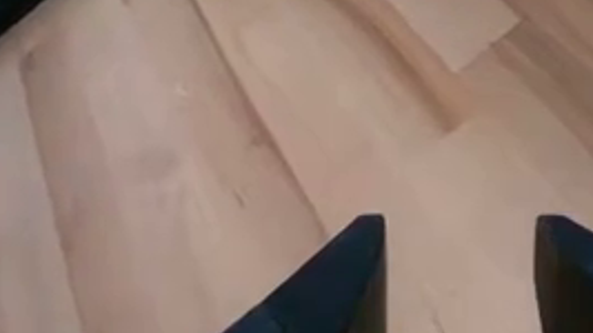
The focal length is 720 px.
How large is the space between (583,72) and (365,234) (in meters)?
0.24

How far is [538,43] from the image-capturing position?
0.32m

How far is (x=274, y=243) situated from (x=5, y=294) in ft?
0.59

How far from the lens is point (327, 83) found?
15.06 inches

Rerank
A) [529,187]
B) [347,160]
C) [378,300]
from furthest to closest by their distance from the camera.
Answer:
[347,160] → [529,187] → [378,300]

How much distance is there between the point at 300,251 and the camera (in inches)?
13.58

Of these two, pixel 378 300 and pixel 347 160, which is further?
pixel 347 160

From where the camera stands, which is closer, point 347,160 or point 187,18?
point 347,160

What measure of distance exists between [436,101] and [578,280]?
26.4cm

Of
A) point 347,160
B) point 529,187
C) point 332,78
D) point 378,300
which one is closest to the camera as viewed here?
point 378,300

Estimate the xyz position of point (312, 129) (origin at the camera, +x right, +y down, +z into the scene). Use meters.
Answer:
(0.009, -0.019, 0.374)

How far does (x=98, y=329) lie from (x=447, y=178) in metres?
0.20

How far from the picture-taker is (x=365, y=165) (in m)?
0.35

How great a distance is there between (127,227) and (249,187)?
79mm

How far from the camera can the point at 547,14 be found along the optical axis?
1.076 feet

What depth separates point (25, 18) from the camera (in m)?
0.57

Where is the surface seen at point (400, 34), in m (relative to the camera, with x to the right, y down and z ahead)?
(0.055, -0.069, 0.371)

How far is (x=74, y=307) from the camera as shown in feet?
1.34

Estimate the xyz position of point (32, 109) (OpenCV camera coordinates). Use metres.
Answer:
(-0.174, -0.039, 0.513)

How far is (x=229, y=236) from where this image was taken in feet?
1.22

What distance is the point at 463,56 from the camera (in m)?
0.34

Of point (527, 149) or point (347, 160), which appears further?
point (347, 160)

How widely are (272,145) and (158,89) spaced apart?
4.14 inches
